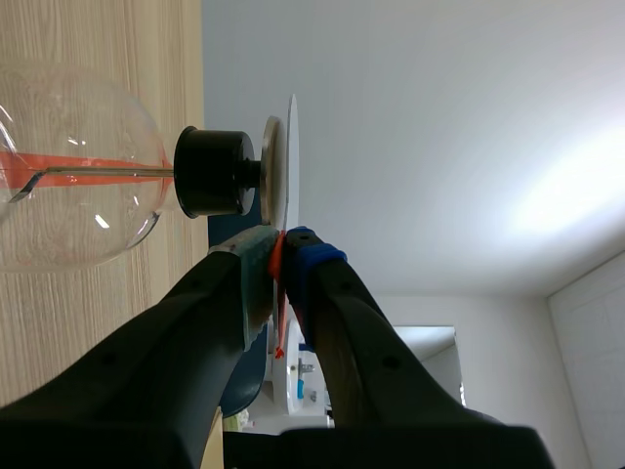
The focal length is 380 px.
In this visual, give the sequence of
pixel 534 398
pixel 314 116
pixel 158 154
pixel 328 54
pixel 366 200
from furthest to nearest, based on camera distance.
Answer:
pixel 534 398 → pixel 366 200 → pixel 314 116 → pixel 328 54 → pixel 158 154

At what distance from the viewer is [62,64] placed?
0.822ft

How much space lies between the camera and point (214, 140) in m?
0.155

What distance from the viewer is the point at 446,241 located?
2.011 metres

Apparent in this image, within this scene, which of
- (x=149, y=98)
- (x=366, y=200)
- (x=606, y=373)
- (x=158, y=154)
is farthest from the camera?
(x=606, y=373)

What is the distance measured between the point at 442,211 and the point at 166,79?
1.538 metres

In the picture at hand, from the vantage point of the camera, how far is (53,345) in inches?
9.45

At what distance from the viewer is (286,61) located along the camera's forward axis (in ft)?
3.556

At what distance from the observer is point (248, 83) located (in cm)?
115.7

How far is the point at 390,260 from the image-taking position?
223.2cm

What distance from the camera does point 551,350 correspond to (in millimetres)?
2481

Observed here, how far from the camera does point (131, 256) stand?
338 millimetres

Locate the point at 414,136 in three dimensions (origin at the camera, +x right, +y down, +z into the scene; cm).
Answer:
(34.1, -34.0, 134.9)

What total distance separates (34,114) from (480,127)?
4.464 feet

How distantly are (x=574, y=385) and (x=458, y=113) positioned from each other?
205.8cm

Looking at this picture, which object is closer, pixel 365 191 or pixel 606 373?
pixel 365 191

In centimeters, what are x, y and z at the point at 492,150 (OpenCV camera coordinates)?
(64.2, -30.0, 139.8)

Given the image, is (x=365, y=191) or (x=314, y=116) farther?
(x=365, y=191)

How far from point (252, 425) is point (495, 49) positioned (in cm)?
224.7

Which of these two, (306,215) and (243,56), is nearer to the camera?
(243,56)

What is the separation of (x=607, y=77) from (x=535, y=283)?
1639mm

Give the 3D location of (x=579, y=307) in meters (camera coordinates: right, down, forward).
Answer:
(1.615, 0.462, 2.330)

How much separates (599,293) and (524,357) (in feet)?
2.009
